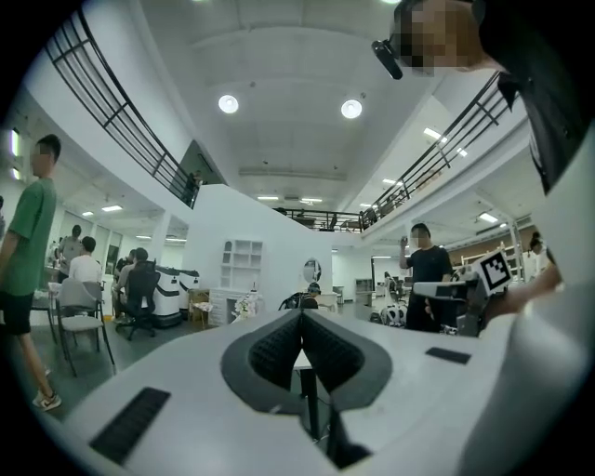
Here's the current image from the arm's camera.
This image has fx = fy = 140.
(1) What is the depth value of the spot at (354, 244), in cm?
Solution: I'd estimate 532.5 cm.
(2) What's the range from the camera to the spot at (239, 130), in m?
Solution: It's 4.409 m away.
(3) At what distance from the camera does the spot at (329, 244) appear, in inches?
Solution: 143.0 in.
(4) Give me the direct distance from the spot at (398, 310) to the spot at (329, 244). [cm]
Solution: Straight line: 228.6 cm.
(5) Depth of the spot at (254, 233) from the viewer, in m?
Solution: About 3.475 m.
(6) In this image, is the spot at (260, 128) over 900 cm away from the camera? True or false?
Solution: false
